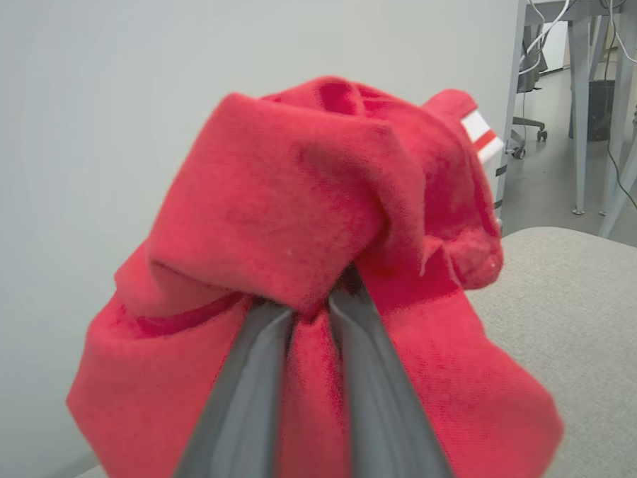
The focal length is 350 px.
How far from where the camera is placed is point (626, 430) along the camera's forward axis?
1.048 feet

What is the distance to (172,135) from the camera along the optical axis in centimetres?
44.6

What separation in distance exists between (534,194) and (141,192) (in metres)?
1.721

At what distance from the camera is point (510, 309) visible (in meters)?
0.478

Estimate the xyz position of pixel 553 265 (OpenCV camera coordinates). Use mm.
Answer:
(372, 42, 562)

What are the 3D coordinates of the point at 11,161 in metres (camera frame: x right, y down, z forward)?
(-0.359, -0.091, 0.370)

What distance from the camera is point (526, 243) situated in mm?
625

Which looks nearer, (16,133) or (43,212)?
(16,133)

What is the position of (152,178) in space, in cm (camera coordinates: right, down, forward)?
(-22.7, -8.3, 45.5)

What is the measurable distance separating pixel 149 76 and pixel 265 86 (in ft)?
0.503

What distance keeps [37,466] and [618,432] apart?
805 millimetres

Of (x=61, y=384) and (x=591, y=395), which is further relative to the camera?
(x=61, y=384)

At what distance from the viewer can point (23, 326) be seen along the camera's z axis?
0.448 metres

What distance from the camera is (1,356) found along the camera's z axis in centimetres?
44.9

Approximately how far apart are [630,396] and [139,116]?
62.6 centimetres

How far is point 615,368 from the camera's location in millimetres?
380

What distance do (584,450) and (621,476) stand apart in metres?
0.029

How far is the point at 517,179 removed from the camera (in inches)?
70.60

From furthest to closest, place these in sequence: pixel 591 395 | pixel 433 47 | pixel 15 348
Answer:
pixel 433 47, pixel 15 348, pixel 591 395

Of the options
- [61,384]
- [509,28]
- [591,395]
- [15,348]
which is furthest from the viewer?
[509,28]

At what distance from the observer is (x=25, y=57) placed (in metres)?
0.340

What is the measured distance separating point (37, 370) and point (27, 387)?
0.109ft

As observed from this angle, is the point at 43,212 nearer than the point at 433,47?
Yes
